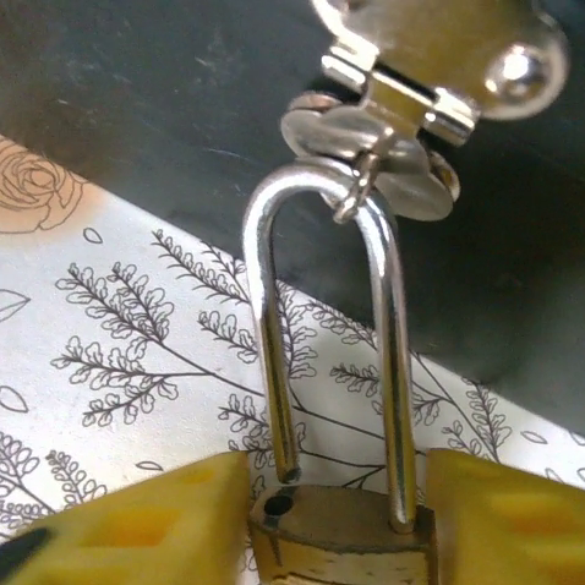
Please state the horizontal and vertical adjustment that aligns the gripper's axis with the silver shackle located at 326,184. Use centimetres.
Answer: left: 0.2, then up: 5.7
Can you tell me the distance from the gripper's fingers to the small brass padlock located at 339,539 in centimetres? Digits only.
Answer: 1.7
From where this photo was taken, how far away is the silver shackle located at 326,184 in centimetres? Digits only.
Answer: 6.6
